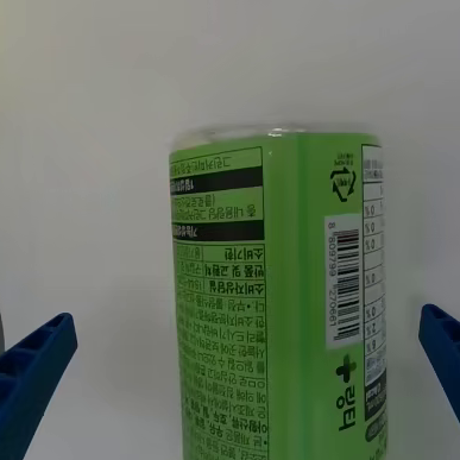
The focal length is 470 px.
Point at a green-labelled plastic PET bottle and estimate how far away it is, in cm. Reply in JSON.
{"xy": [279, 342], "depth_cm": 11.5}
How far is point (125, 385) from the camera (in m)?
0.218
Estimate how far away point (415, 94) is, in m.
0.157
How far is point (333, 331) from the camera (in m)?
0.117
